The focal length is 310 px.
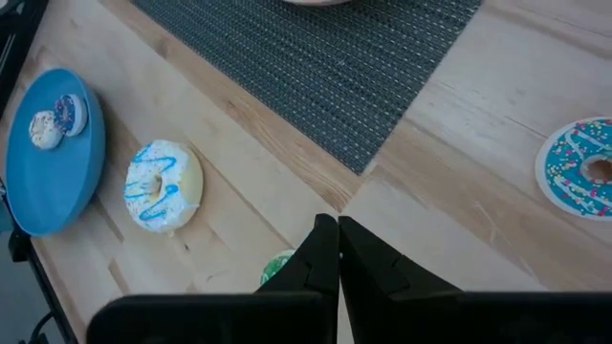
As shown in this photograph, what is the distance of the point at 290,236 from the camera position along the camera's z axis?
235 mm

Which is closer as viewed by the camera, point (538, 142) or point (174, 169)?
point (538, 142)

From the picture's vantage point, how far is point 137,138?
0.33 metres

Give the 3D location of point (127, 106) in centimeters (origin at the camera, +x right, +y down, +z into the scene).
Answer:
(-20.1, -7.6, 34.5)

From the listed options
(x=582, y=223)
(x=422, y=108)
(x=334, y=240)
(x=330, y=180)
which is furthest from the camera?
(x=330, y=180)

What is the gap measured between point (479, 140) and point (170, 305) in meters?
0.19

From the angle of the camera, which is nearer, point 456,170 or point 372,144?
point 456,170

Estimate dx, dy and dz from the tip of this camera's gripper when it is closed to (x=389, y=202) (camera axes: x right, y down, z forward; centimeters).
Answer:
(4.3, 0.0, 9.4)

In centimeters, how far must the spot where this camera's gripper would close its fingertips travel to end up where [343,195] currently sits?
11.0

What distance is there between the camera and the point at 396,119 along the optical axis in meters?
0.20

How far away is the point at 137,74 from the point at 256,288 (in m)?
0.27

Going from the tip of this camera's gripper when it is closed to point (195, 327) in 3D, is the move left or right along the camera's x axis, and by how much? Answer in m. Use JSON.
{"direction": "left", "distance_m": 0.023}

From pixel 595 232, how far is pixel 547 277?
32 mm

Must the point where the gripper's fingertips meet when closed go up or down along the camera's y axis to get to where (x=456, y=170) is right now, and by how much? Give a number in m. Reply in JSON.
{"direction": "up", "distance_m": 0.021}

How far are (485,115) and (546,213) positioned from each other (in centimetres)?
6.3

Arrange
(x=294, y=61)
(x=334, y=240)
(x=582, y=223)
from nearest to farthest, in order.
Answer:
(x=334, y=240), (x=582, y=223), (x=294, y=61)

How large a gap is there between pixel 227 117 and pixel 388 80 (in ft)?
0.47

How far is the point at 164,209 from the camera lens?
25.8cm

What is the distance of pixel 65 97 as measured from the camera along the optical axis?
0.36m

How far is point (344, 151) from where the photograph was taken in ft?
0.72

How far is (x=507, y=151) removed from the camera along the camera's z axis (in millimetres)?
175

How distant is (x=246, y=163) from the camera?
0.852ft

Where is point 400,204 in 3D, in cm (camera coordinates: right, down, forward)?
(6.0, 2.0, 19.9)

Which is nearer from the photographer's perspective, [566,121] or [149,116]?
[566,121]

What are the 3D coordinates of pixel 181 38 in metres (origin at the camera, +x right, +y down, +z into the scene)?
(-0.127, -0.137, 0.312)

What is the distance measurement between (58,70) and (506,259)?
0.48m

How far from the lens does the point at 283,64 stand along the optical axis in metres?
0.25
